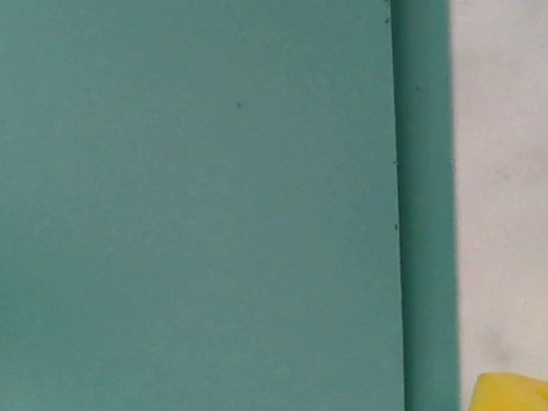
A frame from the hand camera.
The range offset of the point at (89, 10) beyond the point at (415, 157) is 2 in.
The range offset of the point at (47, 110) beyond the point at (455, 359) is 2 in.
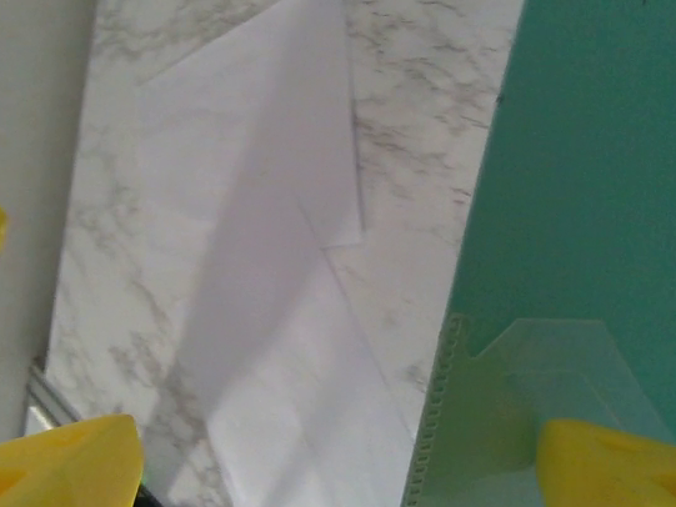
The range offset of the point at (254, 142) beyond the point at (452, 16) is 5 in.
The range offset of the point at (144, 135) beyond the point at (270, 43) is 5 in.
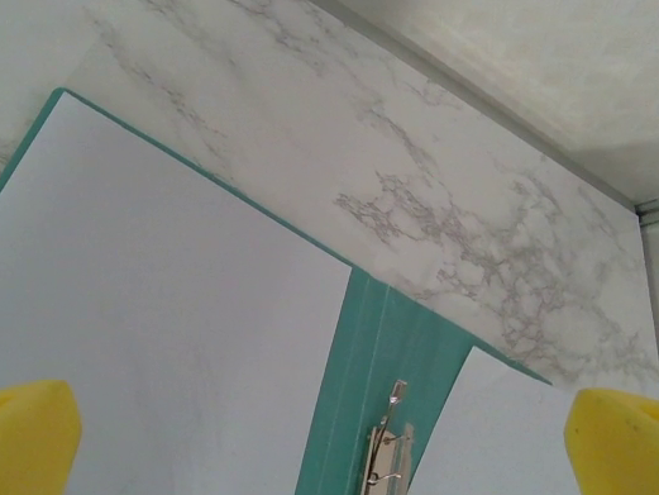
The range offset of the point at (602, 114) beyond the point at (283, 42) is 8 in.
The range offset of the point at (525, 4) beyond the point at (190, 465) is 7 in.
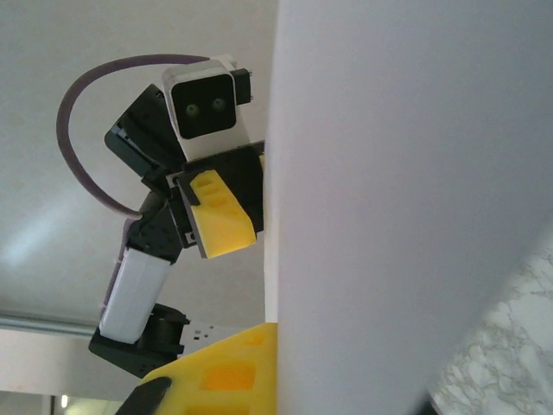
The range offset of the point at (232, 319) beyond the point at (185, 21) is 9 in.
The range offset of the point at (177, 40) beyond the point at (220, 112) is 17 in.
